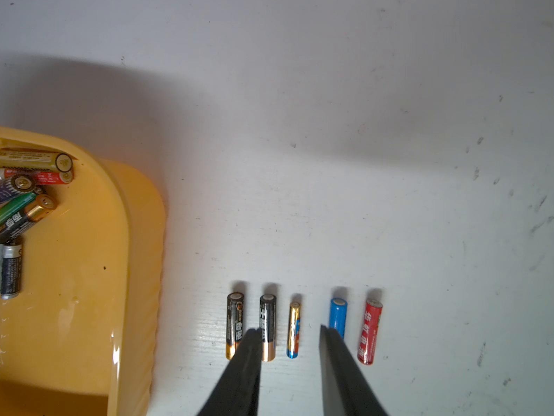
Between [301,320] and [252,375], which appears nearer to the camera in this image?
[252,375]

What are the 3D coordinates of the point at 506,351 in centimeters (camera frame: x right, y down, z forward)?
(20.0, 11.6, 19.5)

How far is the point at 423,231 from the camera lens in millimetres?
189

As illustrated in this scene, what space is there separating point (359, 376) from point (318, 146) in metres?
0.15

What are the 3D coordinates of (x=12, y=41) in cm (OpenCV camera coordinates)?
(-20.5, -12.0, 19.0)

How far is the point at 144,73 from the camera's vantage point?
187mm

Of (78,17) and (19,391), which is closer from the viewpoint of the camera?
(78,17)

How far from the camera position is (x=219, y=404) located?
0.06 meters

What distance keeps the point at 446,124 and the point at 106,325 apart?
1.048ft

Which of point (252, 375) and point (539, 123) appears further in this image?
point (539, 123)

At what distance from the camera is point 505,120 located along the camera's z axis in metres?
0.18

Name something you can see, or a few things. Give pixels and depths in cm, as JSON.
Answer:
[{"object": "yellow storage box", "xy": [73, 289], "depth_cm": 20.3}]

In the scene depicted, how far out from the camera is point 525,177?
18.1 centimetres

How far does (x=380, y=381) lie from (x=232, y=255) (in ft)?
0.54

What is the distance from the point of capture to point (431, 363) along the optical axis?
0.20 m

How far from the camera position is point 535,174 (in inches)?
7.11

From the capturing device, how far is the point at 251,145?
189 mm
